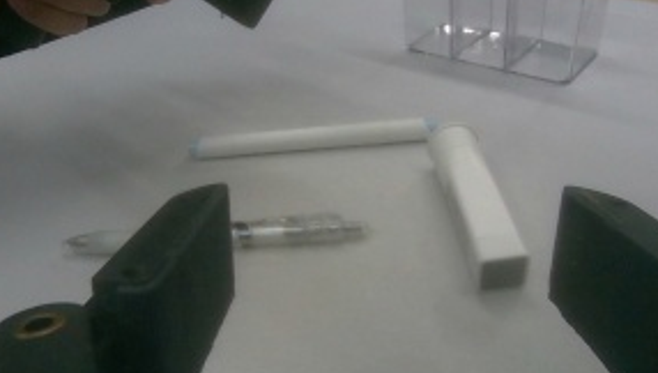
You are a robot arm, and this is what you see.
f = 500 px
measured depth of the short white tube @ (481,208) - 8.1 in
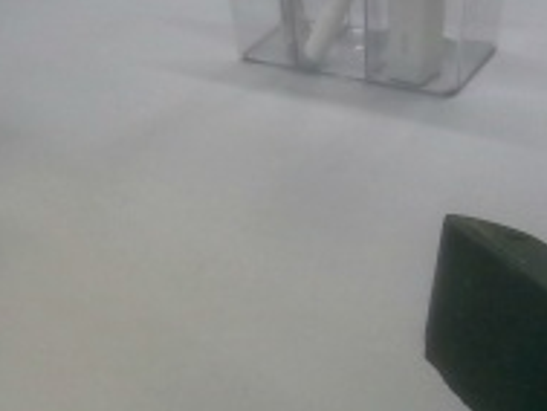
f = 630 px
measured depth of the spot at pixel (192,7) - 17.9 in
